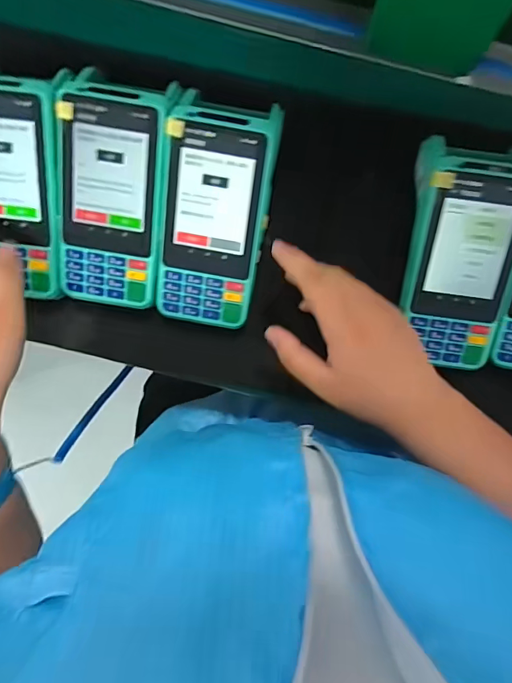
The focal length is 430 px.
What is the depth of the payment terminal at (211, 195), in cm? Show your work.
Opposite edges: (229, 107), (195, 323)
Actual size ≈ 16.3 cm
Size in pixels = √((229 - 195)² + (323 - 107)²) = 219 px
Depth = focal length × actual size / size in pixels = 430 × 16.3 / 219 = 32.0 cm
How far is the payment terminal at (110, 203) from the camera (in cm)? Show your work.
Opposite edges: (116, 84), (89, 302)
Actual size ≈ 16.6 cm
Size in pixels = √((116 - 89)² + (302 - 84)²) = 220 px
Depth = focal length × actual size / size in pixels = 430 × 16.6 / 220 = 32.4 cm
